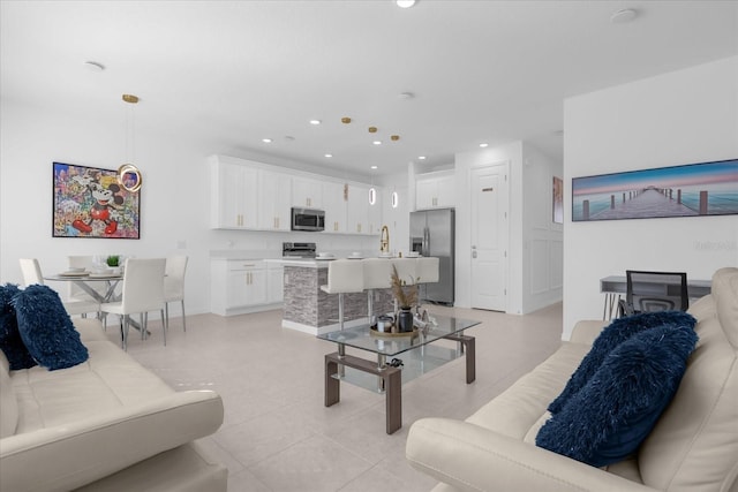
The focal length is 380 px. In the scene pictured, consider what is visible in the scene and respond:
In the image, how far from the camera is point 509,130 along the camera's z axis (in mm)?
5395

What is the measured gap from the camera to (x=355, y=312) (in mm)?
5113

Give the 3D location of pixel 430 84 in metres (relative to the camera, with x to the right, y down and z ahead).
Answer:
(0.63, -1.66, 3.91)

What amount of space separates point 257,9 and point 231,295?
4126 mm

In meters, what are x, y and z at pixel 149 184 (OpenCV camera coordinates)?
(-3.12, -0.87, 5.39)

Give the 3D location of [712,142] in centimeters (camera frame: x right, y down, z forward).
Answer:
(318, -96, 351)

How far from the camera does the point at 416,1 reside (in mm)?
2617

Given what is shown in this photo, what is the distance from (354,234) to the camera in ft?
27.0

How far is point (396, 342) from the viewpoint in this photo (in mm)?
2506

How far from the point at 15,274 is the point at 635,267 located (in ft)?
22.5

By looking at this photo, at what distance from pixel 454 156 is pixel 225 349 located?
16.6 feet

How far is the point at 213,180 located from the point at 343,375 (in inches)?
176

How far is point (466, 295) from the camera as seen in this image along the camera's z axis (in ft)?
21.7

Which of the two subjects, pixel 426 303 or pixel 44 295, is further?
pixel 426 303

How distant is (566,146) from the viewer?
430 centimetres

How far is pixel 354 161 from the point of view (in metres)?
7.38

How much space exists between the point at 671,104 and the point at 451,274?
12.7 feet

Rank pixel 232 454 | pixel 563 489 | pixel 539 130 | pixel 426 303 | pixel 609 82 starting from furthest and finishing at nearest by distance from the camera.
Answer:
pixel 426 303
pixel 539 130
pixel 609 82
pixel 232 454
pixel 563 489

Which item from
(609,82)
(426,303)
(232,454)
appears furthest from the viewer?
(426,303)

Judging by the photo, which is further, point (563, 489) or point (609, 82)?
point (609, 82)

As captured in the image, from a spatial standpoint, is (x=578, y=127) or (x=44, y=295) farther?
(x=578, y=127)

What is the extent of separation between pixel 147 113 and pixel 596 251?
18.0 ft

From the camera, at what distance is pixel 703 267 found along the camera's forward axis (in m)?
3.54
